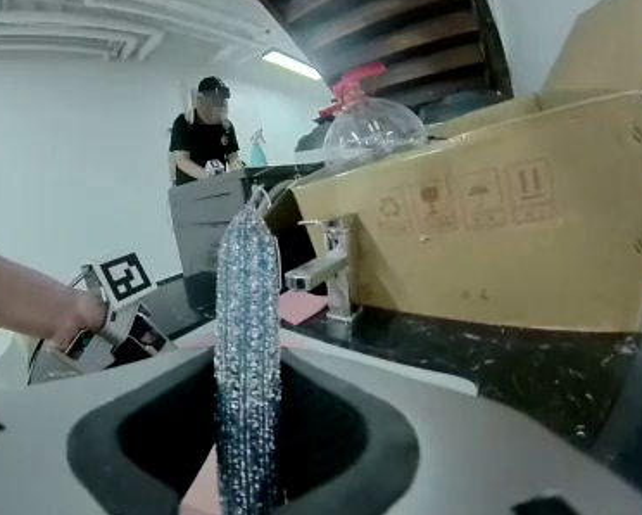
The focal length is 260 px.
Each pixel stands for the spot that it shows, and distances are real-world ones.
The Euclidean distance from pixel <347, 374> to pixel <118, 234> measures 230cm.
Looking at pixel <387, 92> and pixel <118, 234>, the camera sits closer to pixel <118, 234>.
Given pixel <347, 374> and pixel <78, 146>, the farther one from the lens is pixel <78, 146>.
For pixel <396, 47> versus pixel <339, 305>, closer to the camera is pixel <339, 305>.
As far as I can tell, pixel <439, 311> is 41cm from the camera.
Taking depth into account, pixel <396, 47> and pixel <387, 92> are 48cm apart.
